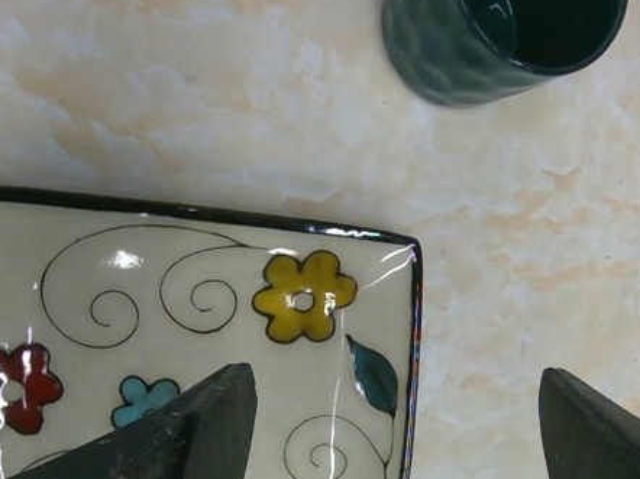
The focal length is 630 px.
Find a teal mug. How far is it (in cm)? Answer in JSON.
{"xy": [465, 35], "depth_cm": 25.2}
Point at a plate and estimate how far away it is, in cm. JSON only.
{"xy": [90, 297], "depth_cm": 26.6}
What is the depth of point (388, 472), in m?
0.32
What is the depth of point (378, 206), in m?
0.32
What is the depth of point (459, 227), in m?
0.34
